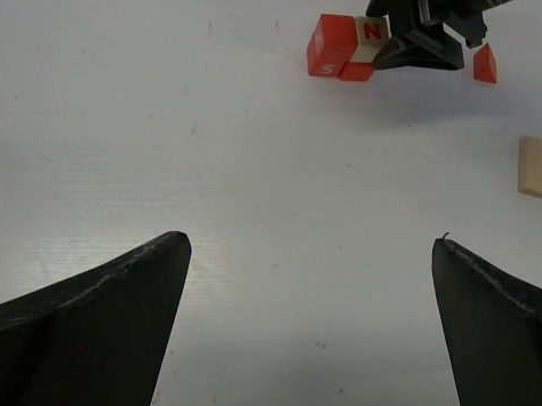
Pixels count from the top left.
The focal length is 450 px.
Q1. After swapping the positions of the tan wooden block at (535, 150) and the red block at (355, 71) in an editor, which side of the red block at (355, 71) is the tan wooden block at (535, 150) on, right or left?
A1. left

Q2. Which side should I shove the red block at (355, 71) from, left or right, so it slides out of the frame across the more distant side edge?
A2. right

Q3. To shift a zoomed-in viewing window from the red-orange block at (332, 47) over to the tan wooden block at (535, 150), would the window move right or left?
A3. right

